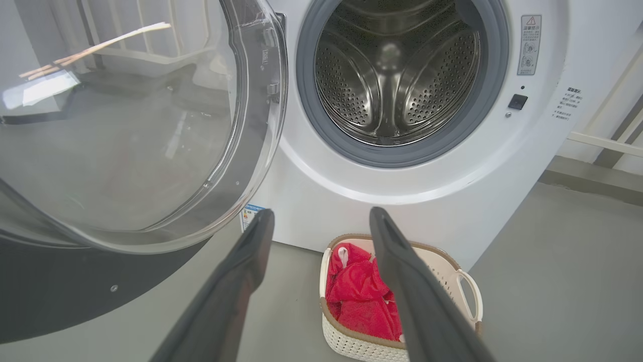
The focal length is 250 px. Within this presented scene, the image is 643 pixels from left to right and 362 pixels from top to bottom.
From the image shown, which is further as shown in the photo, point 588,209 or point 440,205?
point 588,209

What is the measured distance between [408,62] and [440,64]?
7.9cm

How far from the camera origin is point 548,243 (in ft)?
2.618

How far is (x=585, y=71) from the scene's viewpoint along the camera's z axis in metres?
0.323

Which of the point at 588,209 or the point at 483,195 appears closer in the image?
the point at 483,195

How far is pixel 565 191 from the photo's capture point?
1085mm

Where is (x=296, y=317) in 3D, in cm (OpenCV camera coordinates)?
(-5.4, 30.3, 52.0)

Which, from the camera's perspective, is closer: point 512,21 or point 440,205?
point 512,21

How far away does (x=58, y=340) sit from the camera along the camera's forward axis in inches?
16.69

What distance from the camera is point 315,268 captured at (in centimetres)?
62.4

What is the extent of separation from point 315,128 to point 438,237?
354 mm

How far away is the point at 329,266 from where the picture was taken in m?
0.507

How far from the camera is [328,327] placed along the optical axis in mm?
399

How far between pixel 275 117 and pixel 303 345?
0.441 metres

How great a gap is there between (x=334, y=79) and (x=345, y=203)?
0.367 meters

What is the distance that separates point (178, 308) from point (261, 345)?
0.644ft

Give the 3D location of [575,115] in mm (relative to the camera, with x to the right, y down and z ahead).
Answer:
(387, -93, 355)

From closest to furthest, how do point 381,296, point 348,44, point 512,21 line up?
1. point 512,21
2. point 381,296
3. point 348,44

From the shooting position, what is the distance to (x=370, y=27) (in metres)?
0.597

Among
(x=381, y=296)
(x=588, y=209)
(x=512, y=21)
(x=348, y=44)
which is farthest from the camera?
(x=588, y=209)

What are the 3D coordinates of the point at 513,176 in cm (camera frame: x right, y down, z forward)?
(33.9, 0.0, 42.5)

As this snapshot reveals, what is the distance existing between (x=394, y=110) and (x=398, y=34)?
197 mm

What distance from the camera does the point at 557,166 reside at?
115.1 cm
